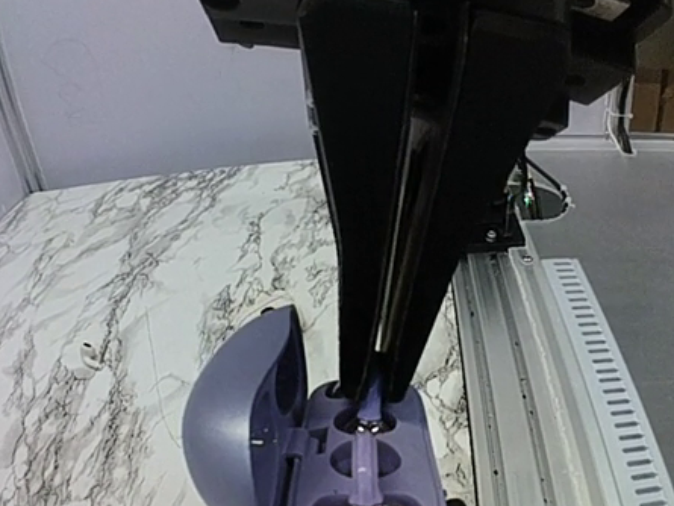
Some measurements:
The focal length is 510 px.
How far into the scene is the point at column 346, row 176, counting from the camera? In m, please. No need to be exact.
The point at column 346, row 176 sits about 0.09 m away.
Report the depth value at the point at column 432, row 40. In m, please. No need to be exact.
Looks like 0.09 m.
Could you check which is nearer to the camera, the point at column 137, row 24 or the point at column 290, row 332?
Going with the point at column 290, row 332.
